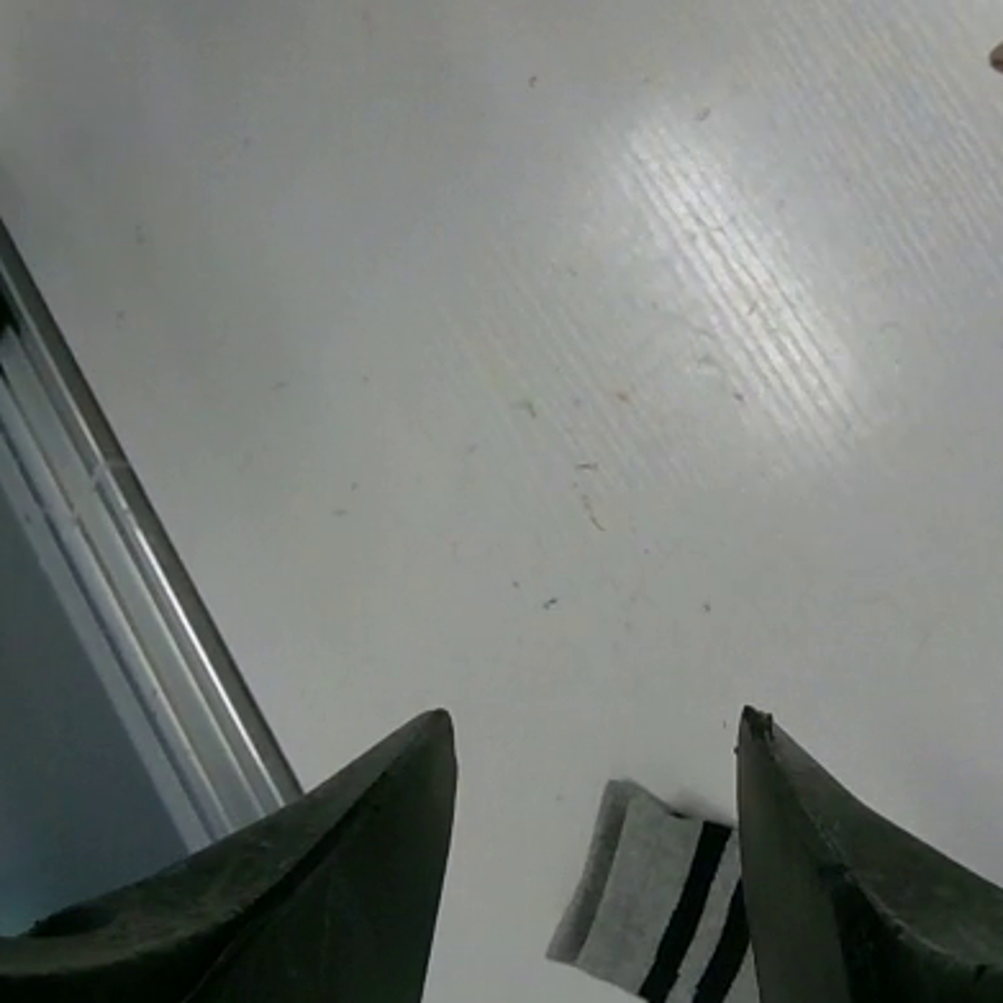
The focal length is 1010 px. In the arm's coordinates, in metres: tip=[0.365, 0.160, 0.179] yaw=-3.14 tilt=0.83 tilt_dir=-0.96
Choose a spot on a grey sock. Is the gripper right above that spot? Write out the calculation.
Grey sock: pixel (650, 924)
Spot straight below the gripper: (926, 563)
Gap right in the picture ≈ -0.082 m
Gap up in the picture ≈ -0.131 m
Picture right, in the arm's axes = (cos(yaw), sin(yaw)) = (cos(-3.14), sin(-3.14)) = (-1.000, -0.002)
Picture up, in the arm's axes = (-sin(yaw), cos(yaw)) = (0.002, -1.000)
Move = gap right × picture right + gap up × picture up = -0.082 × (-1.000, -0.002) + (-0.131) × (0.002, -1.000) = (0.082, 0.131) m
Target = tip + move = (0.365, 0.160) + (0.082, 0.131) = (0.447, 0.291) m
Distance to move = √(0.082² + 0.131²) = 0.155 m
Lined up (within 0.02 m)? 0.155 ≥ 0.02, so no
